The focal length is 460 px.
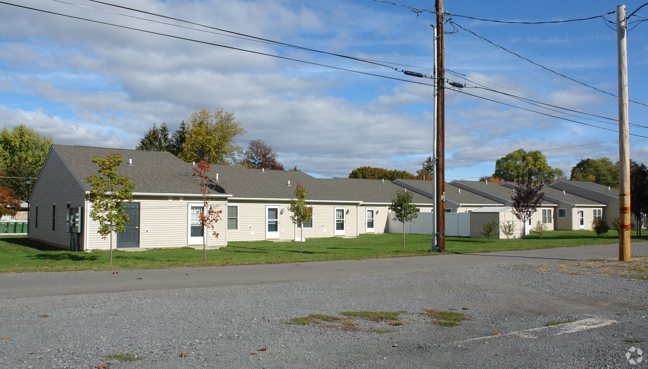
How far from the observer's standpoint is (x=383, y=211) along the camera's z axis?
1507 inches

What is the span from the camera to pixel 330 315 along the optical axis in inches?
319

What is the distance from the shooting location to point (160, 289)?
10742 millimetres

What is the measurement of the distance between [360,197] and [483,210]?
9.44 meters

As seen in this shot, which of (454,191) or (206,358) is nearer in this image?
(206,358)

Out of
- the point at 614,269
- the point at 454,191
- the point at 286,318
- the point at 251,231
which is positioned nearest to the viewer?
the point at 286,318

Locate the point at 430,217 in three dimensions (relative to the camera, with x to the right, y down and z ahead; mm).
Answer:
(8752, 2675, 38031)

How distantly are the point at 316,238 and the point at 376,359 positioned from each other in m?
25.9

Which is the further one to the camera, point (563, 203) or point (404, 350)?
point (563, 203)

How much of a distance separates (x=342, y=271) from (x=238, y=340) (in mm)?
8358

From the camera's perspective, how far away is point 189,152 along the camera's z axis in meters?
52.3

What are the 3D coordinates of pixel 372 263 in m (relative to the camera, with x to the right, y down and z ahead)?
(1.76, 2.88, 16.91)

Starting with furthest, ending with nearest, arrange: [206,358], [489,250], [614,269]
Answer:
[489,250] → [614,269] → [206,358]

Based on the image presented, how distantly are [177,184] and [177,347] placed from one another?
1865cm

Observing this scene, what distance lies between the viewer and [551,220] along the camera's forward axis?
158ft

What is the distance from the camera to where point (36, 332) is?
6758 mm

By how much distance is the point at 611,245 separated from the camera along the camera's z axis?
26.0 metres

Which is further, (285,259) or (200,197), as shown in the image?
(200,197)

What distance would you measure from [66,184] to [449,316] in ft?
72.5

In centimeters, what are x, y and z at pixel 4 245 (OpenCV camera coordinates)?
(-1711, 327, 2491)

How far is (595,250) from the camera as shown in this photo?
22281 mm

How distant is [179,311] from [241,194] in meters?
20.2

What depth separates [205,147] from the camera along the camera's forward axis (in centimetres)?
5212
